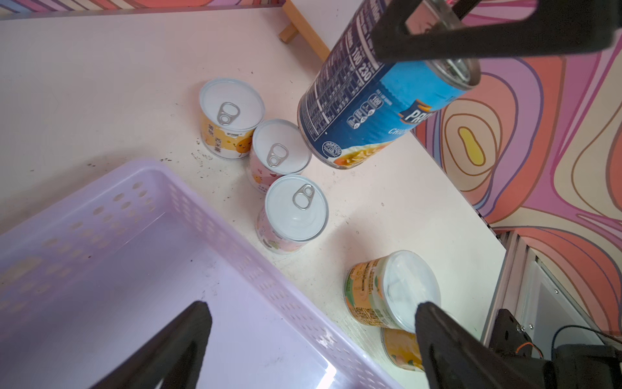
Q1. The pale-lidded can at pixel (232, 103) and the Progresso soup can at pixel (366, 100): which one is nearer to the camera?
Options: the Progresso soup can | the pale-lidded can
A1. the Progresso soup can

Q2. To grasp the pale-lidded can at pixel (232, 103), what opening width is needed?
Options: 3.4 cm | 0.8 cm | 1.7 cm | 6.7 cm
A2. 6.7 cm

